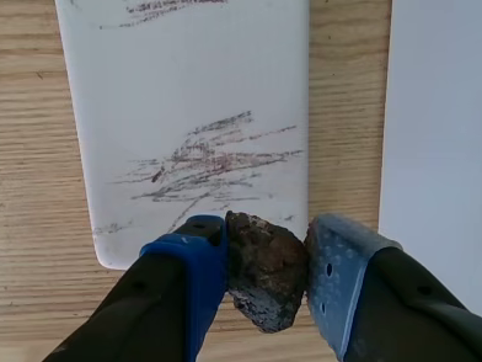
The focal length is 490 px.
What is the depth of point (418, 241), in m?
0.150
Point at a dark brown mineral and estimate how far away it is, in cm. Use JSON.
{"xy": [264, 283], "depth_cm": 12.9}
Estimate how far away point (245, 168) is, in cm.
12.8
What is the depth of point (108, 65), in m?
0.118
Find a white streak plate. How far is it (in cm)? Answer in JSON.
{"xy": [183, 67], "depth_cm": 11.8}
